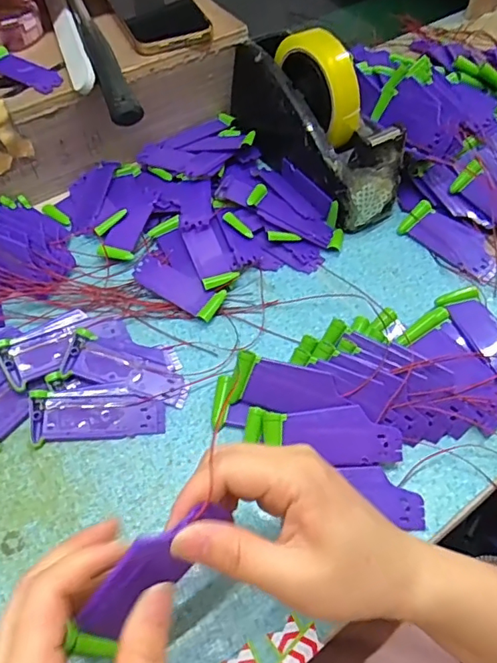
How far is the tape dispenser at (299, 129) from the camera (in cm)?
45.4
